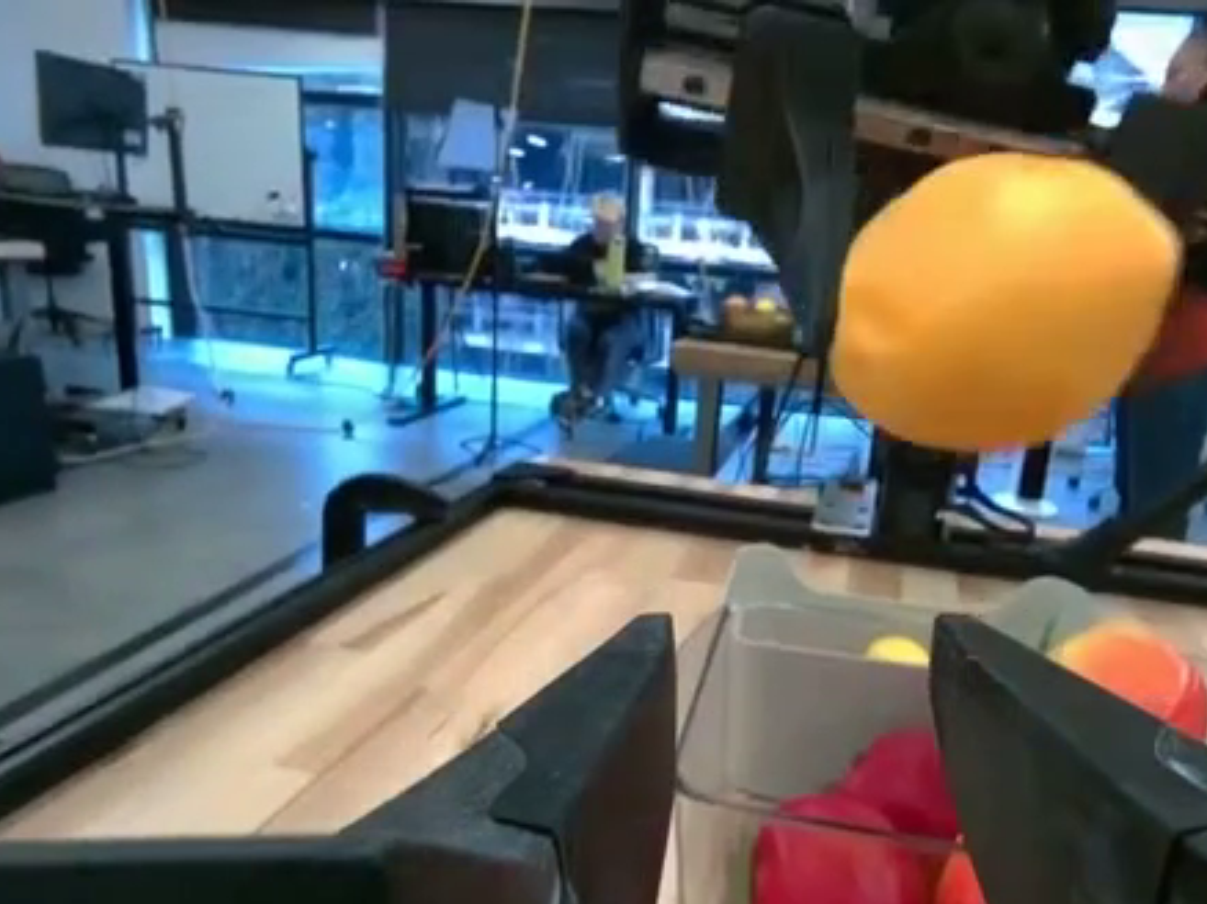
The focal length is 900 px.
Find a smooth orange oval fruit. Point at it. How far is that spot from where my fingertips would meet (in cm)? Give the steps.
Where the fingertips would meet: at (805, 661), depth ≈ 11.0 cm
Smooth orange oval fruit: at (1009, 271), depth ≈ 15.5 cm
Forward = object depth - fingertip depth = 15.5 - 11.0 = 4.5 cm
Right of the fingertips ≈ 4.0 cm
Down from the fingertips ≈ -6.0 cm
Distance = √(forward² + right² + down²) = √(4.5² + 4.0² + (-6.0)²) = 8.5 cm
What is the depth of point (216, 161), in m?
4.25
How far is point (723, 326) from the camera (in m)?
2.15
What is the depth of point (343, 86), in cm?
438.8
